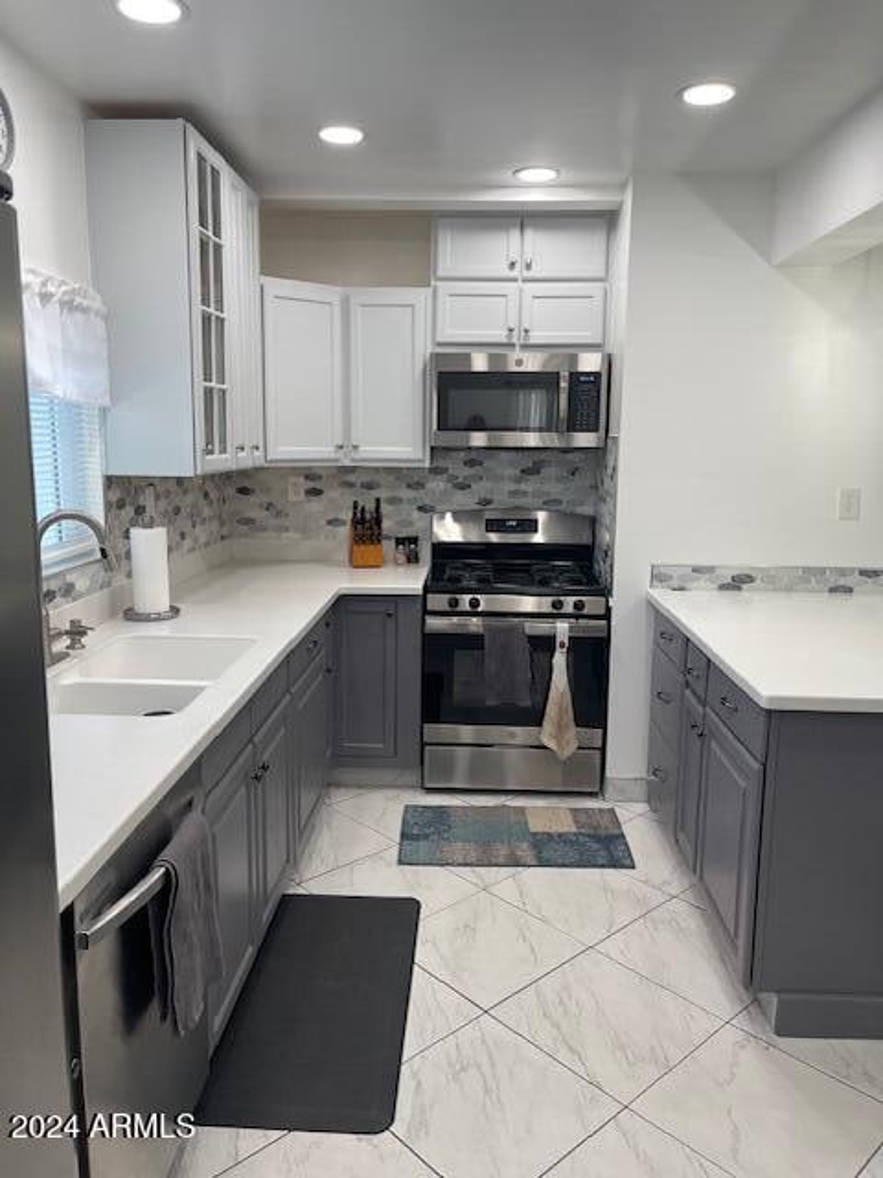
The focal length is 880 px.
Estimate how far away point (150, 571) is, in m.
2.807
